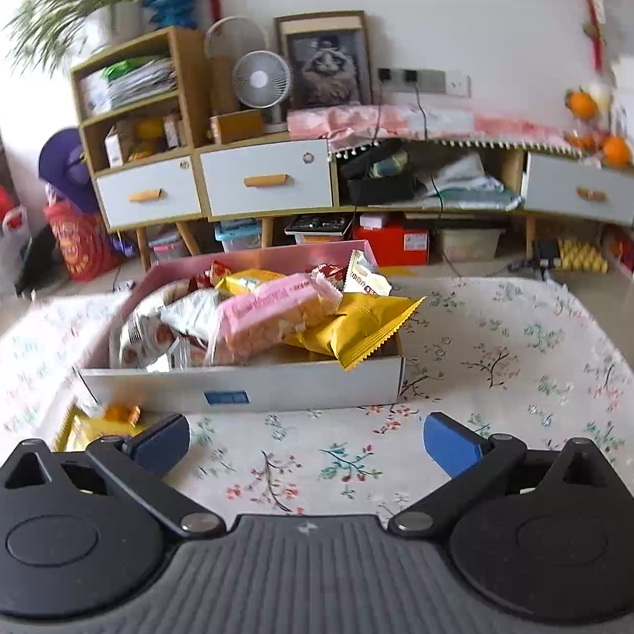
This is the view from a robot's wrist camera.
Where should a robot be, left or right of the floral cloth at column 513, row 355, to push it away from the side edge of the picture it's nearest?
right
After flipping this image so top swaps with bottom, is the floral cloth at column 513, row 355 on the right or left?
right
